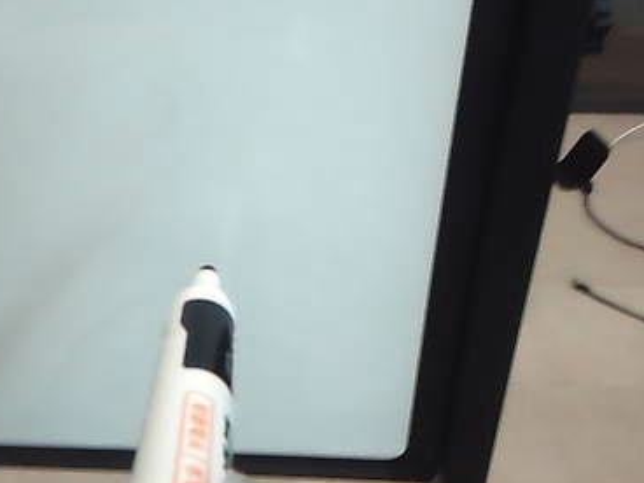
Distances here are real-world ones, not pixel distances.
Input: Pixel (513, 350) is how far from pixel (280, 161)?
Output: Approx. 130 mm.
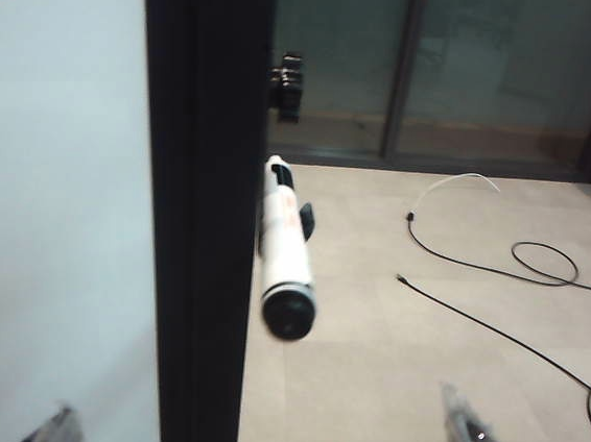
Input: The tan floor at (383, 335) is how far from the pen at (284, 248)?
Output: Approx. 1268 mm.
